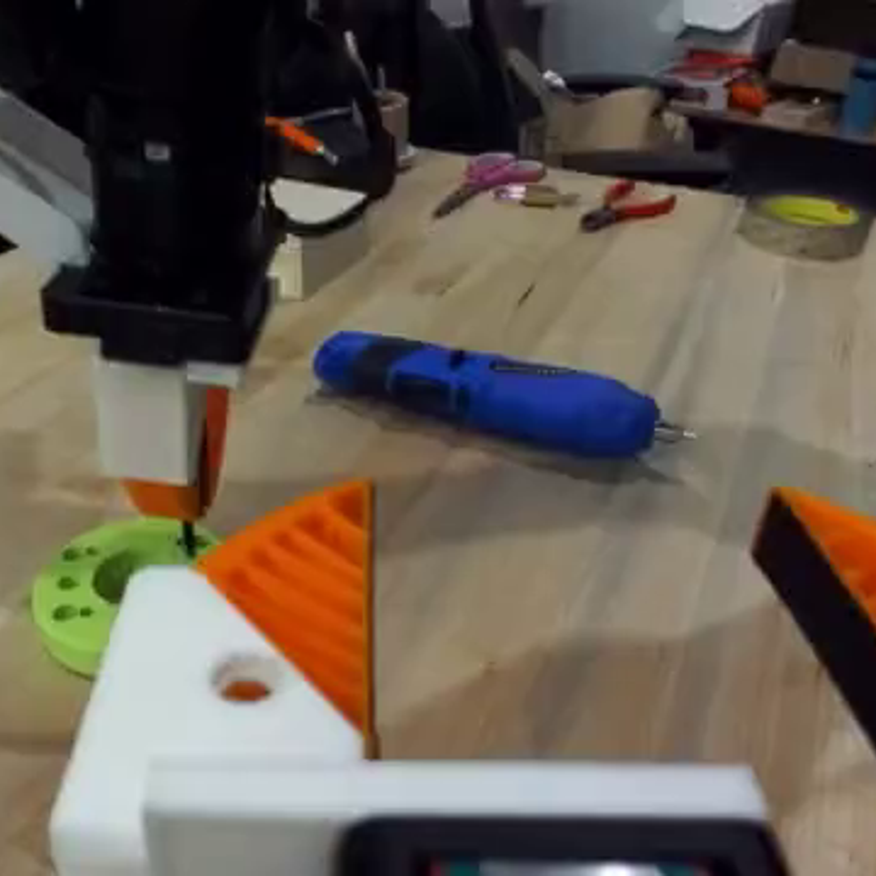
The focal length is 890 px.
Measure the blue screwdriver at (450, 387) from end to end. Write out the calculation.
Real span ≈ 23.0 cm
Edge pixels: (314, 361), (691, 434)
Span in the image = sqrt((691 - 314)^2 + (434 - 361)^2) = 384 px
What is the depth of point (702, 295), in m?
0.692
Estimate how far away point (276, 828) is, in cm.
9.8
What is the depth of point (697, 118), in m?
1.795
